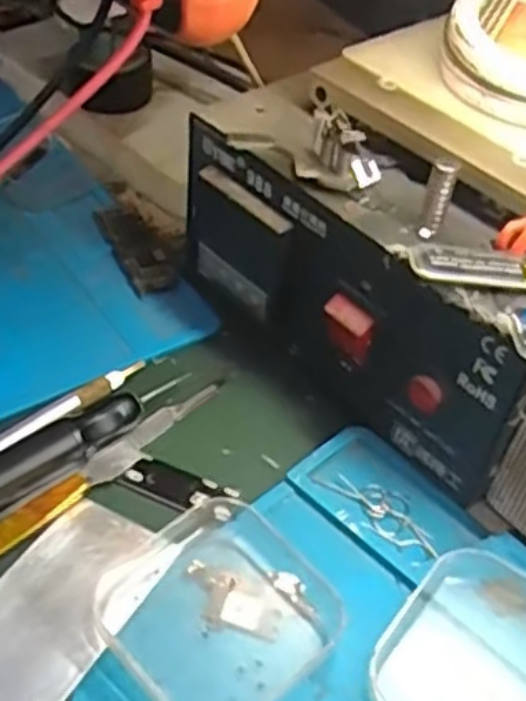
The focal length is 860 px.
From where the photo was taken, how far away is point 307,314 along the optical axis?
1.062 ft

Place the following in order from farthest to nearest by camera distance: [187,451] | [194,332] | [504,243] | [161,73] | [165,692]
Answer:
1. [161,73]
2. [194,332]
3. [187,451]
4. [504,243]
5. [165,692]

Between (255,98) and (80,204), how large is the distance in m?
0.123

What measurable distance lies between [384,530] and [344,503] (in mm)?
17

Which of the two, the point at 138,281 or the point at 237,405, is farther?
the point at 138,281

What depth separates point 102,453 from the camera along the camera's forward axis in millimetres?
314

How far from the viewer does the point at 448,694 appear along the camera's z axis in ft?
0.848

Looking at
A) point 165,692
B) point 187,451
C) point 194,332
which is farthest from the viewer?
point 194,332

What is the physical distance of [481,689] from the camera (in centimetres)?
26.1

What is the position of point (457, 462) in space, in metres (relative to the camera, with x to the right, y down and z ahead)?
(0.067, 0.039, 0.298)

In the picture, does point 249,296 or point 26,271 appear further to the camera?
point 26,271

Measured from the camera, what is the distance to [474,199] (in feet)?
0.988

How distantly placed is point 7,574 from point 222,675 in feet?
0.259

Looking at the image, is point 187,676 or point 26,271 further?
point 26,271

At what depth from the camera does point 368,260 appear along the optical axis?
0.288 metres

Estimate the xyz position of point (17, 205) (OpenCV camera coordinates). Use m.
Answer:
(-0.122, -0.071, 0.423)

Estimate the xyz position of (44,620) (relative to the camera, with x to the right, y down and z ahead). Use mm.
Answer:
(-69, 85, 264)

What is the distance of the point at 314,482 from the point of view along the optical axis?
0.313 m

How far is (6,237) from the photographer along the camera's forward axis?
1.346ft

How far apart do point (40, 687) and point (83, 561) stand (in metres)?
0.047

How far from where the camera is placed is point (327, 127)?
0.286m

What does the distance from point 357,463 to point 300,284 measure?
70 mm

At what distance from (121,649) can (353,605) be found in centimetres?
7.6
